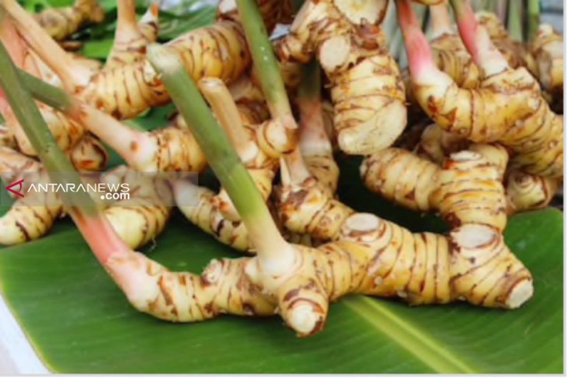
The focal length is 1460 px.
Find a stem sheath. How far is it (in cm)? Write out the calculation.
Position in the image: (221, 156)
Edge pixels: (154, 44), (286, 265)
Size in the image = √((286 - 154)² + (265 - 44)²) = 257 px
Physical size ≈ 12.0 cm
Depth = focal length × physical size / size in the image = 1460 × 12.0 / 257 = 68.2 cm
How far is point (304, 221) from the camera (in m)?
0.78
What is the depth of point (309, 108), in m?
0.83
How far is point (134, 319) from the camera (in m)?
0.77
